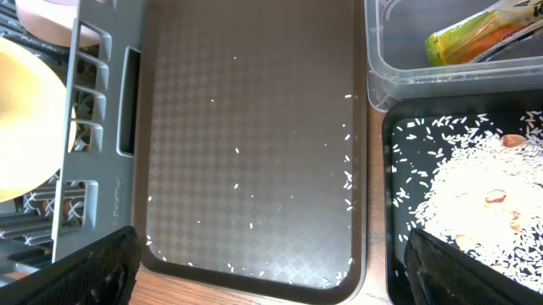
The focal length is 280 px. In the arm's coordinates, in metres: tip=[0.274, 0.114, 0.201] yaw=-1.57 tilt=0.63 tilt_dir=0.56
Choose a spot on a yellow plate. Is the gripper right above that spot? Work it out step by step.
Yellow plate: at (32, 89)
Spot straight below the gripper: (341, 203)
Error right in the image: about -0.351 m
Error up in the image: about 0.130 m
Image right, in the arm's axes = (cos(yaw), sin(yaw)) = (cos(-1.57), sin(-1.57)) = (0.001, -1.000)
Image up, in the arm's axes = (-sin(yaw), cos(yaw)) = (1.000, 0.001)
Move = error right * image right + error up * image up = -0.351 * (0.001, -1.000) + 0.130 * (1.000, 0.001) = (0.130, 0.351) m
New position = tip + move = (0.274, 0.114) + (0.130, 0.351) = (0.404, 0.465) m
Distance to move = sqrt(0.130^2 + 0.351^2) = 0.374 m
Lined up (within 0.02 m)? 0.374 >= 0.02, so no
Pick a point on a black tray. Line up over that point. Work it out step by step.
Black tray: at (504, 106)
Spot straight below the gripper: (341, 203)
Error right in the image: about 0.142 m
Error up in the image: about 0.090 m
Image right, in the arm's axes = (cos(yaw), sin(yaw)) = (cos(-1.57), sin(-1.57)) = (0.001, -1.000)
Image up, in the arm's axes = (-sin(yaw), cos(yaw)) = (1.000, 0.001)
Move = error right * image right + error up * image up = 0.142 * (0.001, -1.000) + 0.090 * (1.000, 0.001) = (0.090, -0.142) m
New position = tip + move = (0.274, 0.114) + (0.090, -0.142) = (0.364, -0.028) m
Distance to move = sqrt(0.090^2 + (-0.142)^2) = 0.168 m
Lined up before the move (within 0.02 m)? 0.168 >= 0.02, so no
